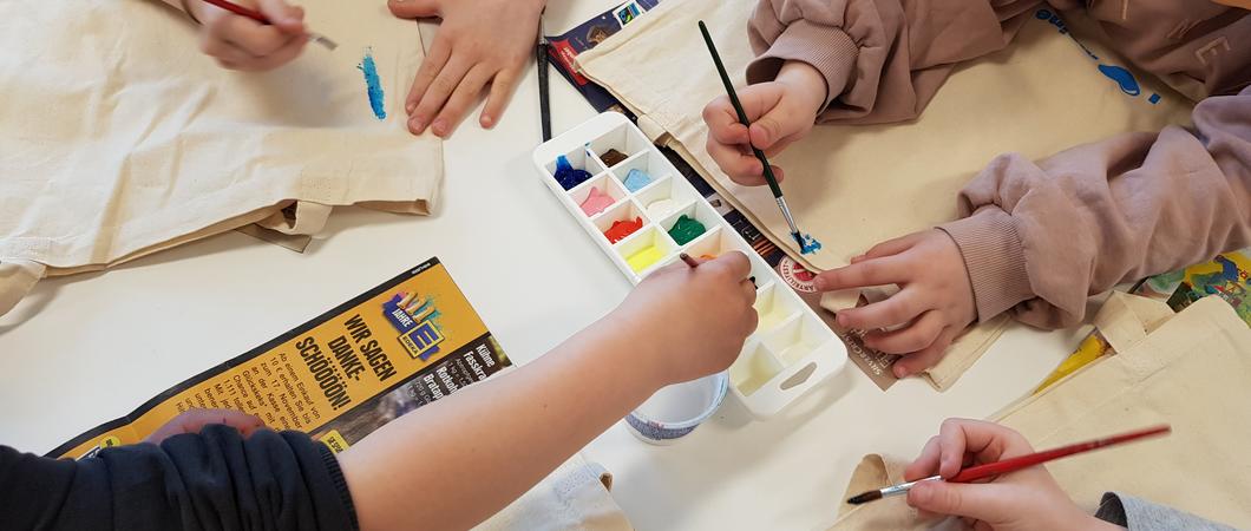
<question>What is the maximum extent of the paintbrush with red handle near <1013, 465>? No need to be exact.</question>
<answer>Roughly 183 mm.</answer>
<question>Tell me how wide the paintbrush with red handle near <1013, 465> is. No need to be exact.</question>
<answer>Roughly 7 mm.</answer>
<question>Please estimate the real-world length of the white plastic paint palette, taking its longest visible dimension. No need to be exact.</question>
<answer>Roughly 248 mm.</answer>
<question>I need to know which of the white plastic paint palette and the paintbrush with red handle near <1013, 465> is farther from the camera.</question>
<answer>The white plastic paint palette.</answer>
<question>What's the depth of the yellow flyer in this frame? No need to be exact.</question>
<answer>Roughly 617 mm.</answer>
